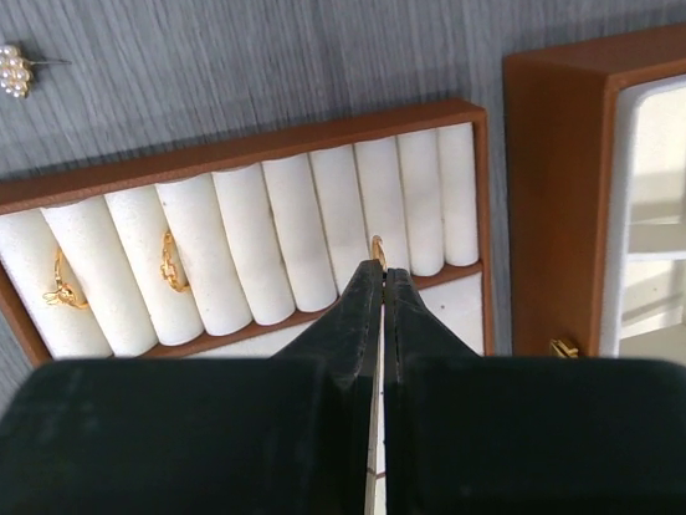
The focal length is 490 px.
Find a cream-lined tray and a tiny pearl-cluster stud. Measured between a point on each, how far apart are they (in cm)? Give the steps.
Cream-lined tray: at (195, 250), depth ≈ 15.0 cm
Tiny pearl-cluster stud: at (10, 67), depth ≈ 12.9 cm
Difference in the image plane ≈ 6.5 cm
Depth difference = 15.0 − 12.9 = 2.1 cm
Distance = √(difference in the image plane² + depth difference²) = √(6.5² + 2.1²) = 6.8 cm
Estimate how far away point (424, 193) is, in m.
0.169
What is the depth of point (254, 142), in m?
0.153
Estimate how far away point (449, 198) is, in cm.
17.3
